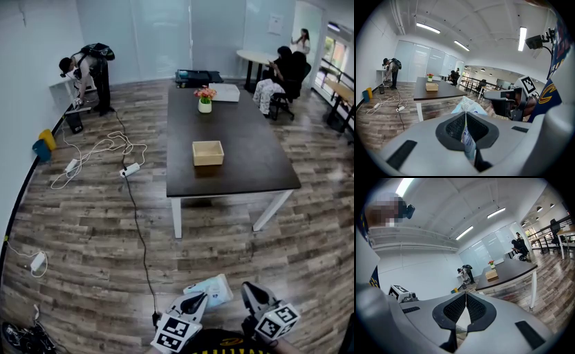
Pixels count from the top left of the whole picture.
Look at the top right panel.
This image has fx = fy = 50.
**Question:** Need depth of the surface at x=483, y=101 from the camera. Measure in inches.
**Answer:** 105.1in

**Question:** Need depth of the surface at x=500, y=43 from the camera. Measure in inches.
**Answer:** 90.4in

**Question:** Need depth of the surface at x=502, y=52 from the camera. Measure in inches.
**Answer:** 104.8in

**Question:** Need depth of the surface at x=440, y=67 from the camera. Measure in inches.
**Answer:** 130.5in

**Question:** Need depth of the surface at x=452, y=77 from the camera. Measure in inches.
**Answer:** 108.6in

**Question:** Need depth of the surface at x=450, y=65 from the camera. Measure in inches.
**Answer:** 149.4in

